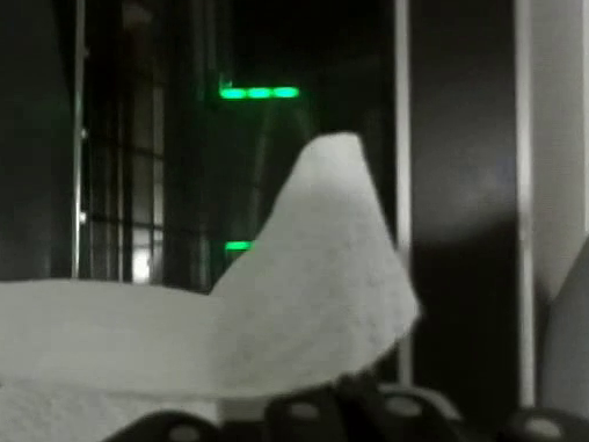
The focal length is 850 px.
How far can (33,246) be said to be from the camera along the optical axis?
25.2cm

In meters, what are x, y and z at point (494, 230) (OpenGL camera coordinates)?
(0.038, -0.002, -0.177)

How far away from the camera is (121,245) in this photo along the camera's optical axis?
256 mm

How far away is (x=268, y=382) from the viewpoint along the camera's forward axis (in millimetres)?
151

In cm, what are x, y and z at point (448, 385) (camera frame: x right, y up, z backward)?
(3.0, -3.3, -17.5)

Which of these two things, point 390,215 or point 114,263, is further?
point 114,263

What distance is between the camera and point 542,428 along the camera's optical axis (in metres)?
0.125

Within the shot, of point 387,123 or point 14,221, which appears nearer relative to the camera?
point 387,123

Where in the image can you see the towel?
(50,338)

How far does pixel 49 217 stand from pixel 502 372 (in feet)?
0.468

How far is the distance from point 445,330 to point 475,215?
0.93 inches

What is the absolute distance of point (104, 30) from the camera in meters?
0.259

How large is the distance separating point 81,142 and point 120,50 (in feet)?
0.100

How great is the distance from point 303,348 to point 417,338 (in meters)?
0.034

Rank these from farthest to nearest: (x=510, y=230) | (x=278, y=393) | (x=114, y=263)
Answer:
(x=114, y=263) → (x=510, y=230) → (x=278, y=393)

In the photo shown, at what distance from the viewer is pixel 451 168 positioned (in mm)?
180

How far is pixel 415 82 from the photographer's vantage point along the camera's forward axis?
0.183 metres

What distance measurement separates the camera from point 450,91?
18.2 centimetres
